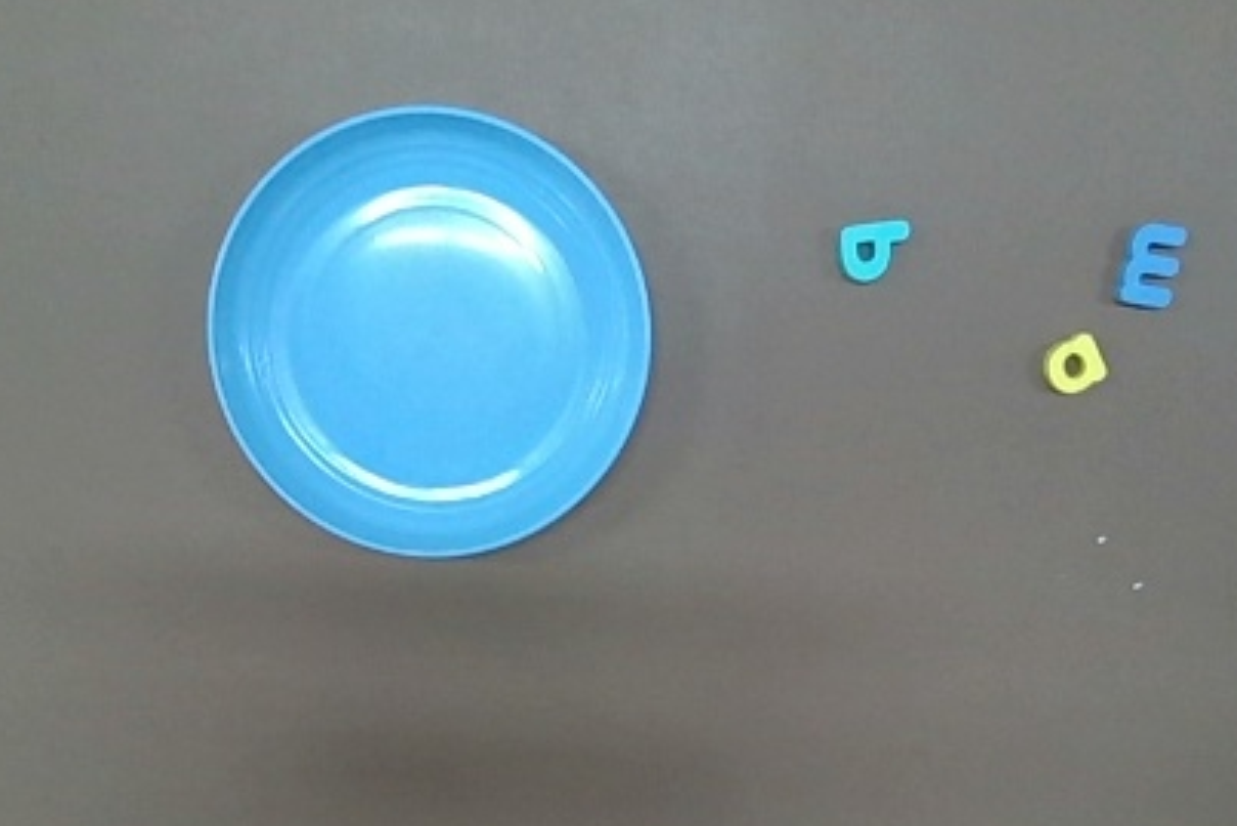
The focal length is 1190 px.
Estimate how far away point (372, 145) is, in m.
0.520
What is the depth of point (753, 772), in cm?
60.7
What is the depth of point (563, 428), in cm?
55.3
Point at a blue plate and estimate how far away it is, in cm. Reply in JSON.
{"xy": [428, 280], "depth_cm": 54.1}
